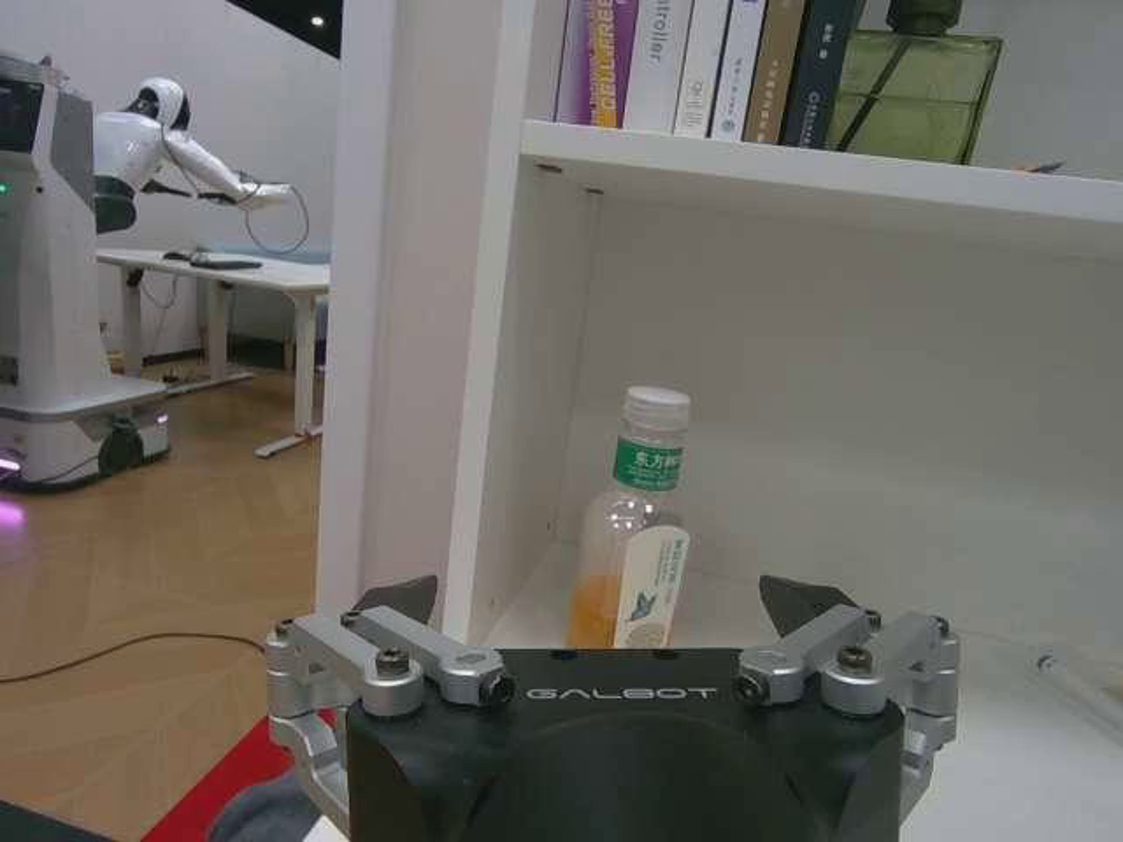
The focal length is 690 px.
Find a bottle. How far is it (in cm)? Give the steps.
Position in the image: (634, 539)
Opposite edges: (584, 513), (680, 525)
Apparent span = sqrt((680 - 584)^2 + (525 - 513)^2) = 97 px
Real span ≈ 6.1 cm
Distance = focal length * real span / apparent span = 690 * 6.1 / 97 = 43.4 cm
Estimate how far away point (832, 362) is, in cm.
59.1
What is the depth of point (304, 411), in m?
3.092
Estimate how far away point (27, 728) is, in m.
1.342
